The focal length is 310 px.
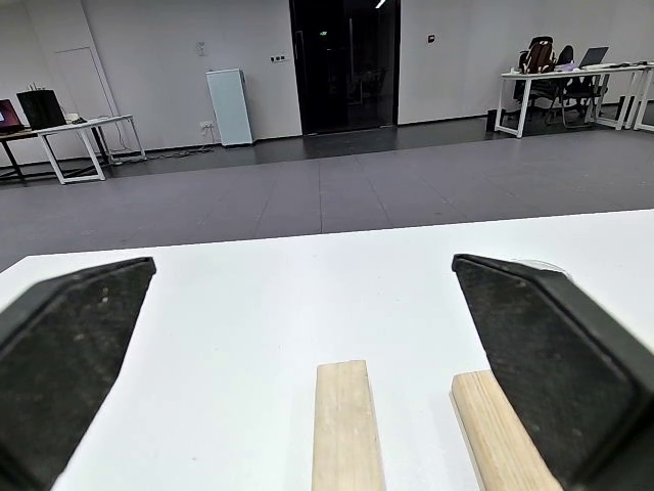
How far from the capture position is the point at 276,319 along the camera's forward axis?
328mm

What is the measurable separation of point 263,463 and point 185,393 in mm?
96

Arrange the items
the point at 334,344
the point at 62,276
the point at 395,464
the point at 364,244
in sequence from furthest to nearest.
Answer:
the point at 364,244
the point at 334,344
the point at 395,464
the point at 62,276

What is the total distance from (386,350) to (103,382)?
0.758 ft

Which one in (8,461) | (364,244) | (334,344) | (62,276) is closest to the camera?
(8,461)

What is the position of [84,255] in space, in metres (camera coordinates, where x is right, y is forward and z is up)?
(-0.404, 0.520, 0.007)

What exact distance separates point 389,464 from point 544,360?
16.2 cm

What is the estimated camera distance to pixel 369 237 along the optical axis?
0.474 metres

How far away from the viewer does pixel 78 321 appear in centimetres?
6.7

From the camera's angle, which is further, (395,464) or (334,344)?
(334,344)

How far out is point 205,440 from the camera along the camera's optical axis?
0.705ft

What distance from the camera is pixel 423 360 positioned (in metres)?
0.257

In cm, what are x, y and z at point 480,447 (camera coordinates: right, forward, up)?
(8.9, 17.6, -10.7)

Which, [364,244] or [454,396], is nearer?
[454,396]

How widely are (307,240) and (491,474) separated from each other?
37.1 cm

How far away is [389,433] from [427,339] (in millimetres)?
100

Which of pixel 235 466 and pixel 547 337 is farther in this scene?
pixel 235 466

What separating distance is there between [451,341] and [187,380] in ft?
0.760

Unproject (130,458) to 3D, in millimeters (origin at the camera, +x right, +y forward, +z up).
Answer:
(-130, 207, -133)

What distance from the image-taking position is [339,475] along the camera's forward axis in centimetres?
17.2

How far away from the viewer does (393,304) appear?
330 millimetres

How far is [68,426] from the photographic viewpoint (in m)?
0.063

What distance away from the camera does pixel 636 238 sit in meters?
0.401
